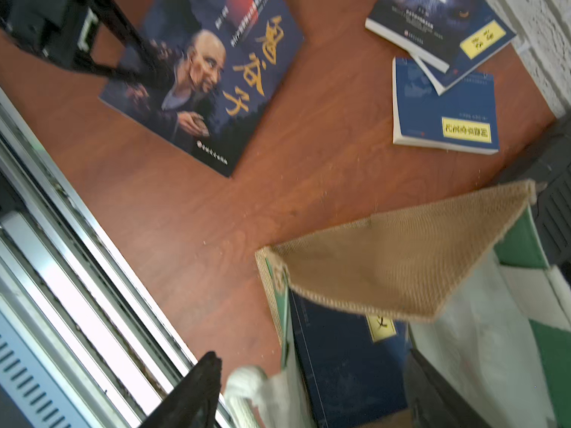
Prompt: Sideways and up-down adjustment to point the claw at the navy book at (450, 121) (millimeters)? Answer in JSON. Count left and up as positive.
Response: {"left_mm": -209, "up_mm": 44}

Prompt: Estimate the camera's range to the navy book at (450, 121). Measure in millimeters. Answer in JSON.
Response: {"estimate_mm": 406}

